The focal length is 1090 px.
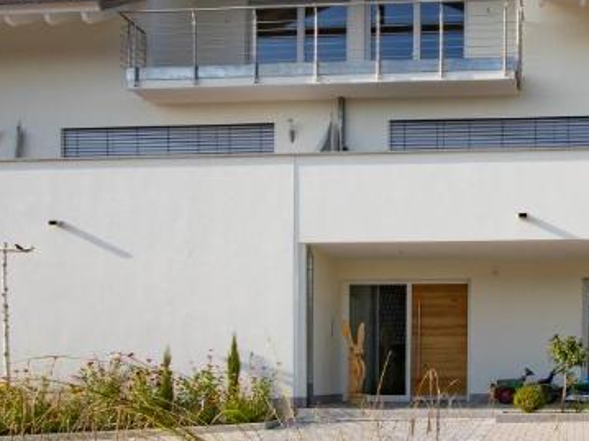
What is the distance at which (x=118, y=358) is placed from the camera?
1445 centimetres

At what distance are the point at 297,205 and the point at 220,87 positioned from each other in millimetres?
3113

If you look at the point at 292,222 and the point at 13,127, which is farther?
the point at 13,127

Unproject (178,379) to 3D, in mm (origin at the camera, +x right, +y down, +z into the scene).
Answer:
(-1511, 2063, 14411)

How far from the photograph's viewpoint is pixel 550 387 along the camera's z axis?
51.6ft

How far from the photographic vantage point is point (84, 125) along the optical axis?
58.3ft

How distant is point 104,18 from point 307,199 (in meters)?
4.74

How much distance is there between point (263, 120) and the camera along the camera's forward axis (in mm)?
17599

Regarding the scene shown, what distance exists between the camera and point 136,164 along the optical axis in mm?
14809

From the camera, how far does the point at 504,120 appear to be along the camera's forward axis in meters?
17.0

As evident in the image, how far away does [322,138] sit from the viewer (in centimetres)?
1735

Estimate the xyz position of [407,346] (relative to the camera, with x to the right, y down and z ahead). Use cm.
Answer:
(180, 198, 1728)

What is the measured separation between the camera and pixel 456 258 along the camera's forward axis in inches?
657

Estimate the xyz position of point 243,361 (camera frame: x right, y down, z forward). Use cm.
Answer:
(-66, 186, 1457)

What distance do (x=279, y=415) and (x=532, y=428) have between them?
123 inches

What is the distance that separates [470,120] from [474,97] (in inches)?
14.8

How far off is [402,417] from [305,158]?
861 centimetres

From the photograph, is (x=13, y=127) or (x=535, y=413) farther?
(x=13, y=127)

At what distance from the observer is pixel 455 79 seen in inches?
640

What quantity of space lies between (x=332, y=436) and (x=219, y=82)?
11.8 m

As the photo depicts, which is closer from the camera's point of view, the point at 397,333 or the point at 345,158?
the point at 345,158
